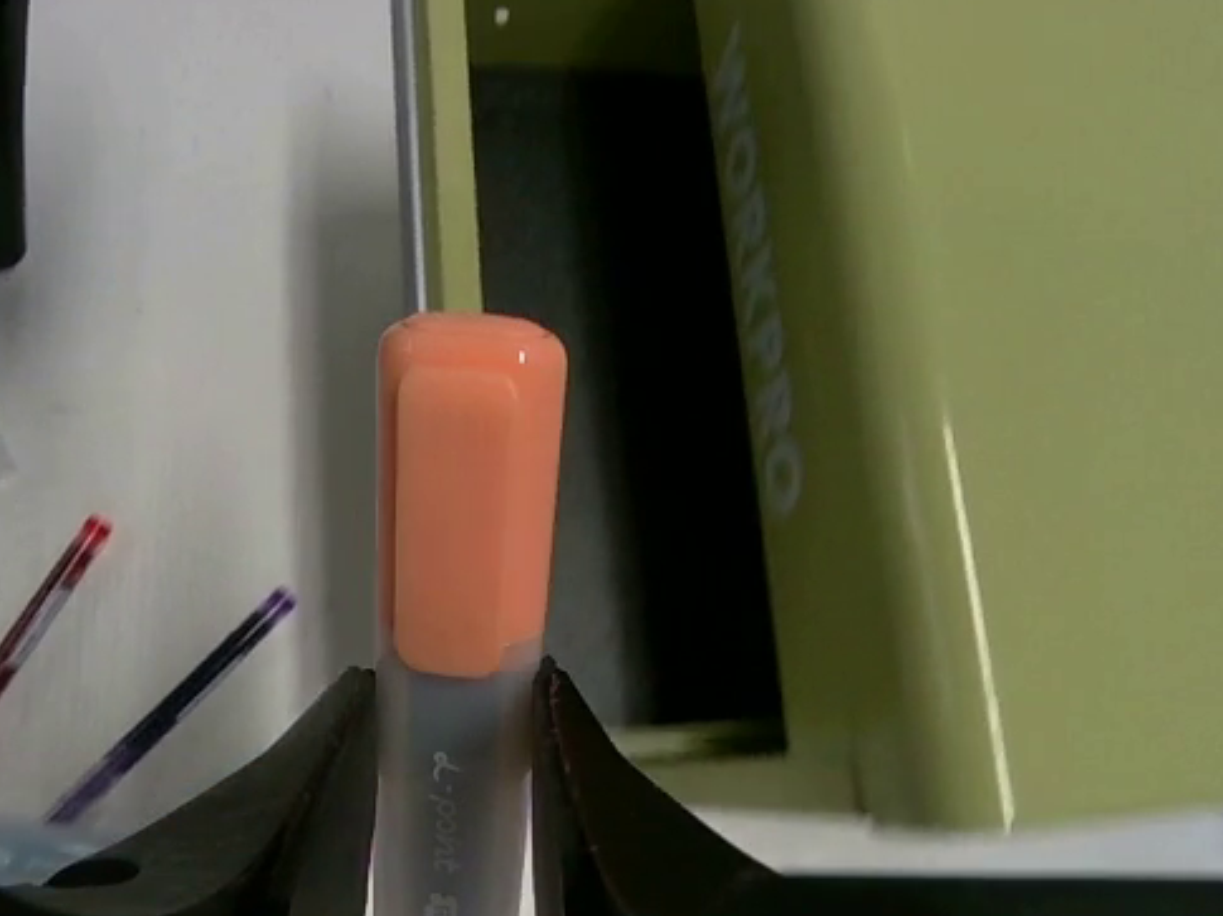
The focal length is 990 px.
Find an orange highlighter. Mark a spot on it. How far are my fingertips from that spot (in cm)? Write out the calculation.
Where the fingertips would meet: at (458, 695), depth ≈ 14.9 cm
Orange highlighter: at (475, 382), depth ≈ 11.9 cm
Forward = object depth - fingertip depth = 11.9 - 14.9 = -3.0 cm
Right of the fingertips ≈ 0.3 cm
Down from the fingertips ≈ -4.1 cm
Distance = √(forward² + right² + down²) = √((-3.0)² + 0.3² + (-4.1)²) = 5.1 cm
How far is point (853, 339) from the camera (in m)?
0.21
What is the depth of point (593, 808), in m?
0.09
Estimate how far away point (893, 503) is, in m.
0.20
